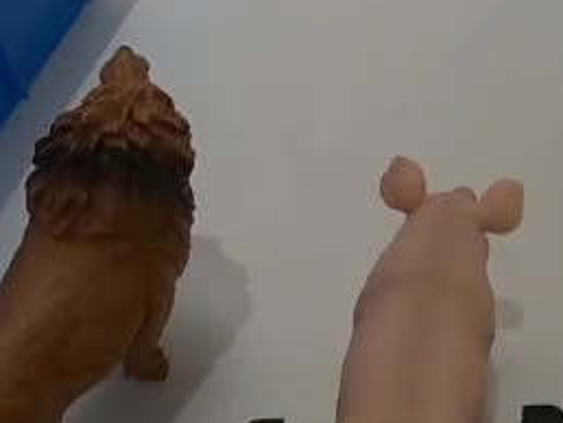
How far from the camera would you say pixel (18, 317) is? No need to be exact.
16 cm

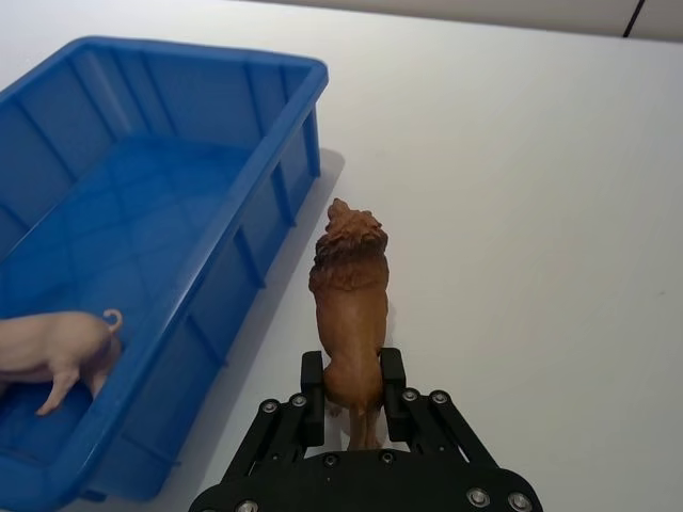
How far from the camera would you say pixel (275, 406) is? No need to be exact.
14 cm

